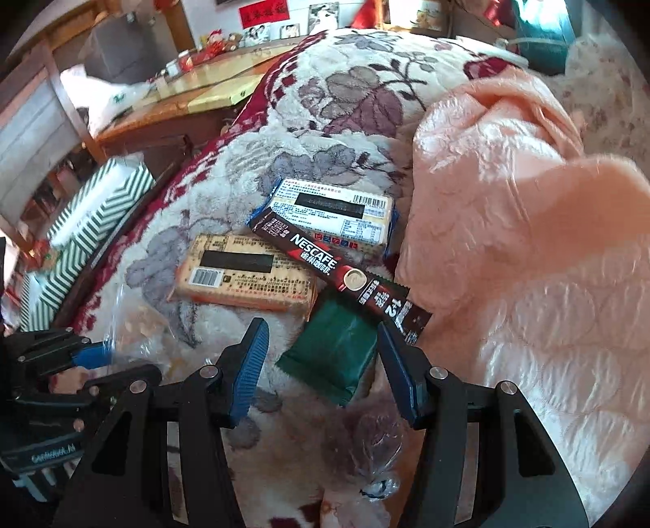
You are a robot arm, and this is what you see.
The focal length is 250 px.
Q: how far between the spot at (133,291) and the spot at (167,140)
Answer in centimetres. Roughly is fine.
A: 73
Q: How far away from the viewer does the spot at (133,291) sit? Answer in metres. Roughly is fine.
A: 0.19
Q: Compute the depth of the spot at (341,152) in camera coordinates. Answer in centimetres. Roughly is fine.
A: 27
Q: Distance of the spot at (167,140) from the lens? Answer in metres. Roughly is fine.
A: 0.66
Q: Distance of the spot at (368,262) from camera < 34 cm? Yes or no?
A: yes
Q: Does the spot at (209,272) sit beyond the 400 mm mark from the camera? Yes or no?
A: no
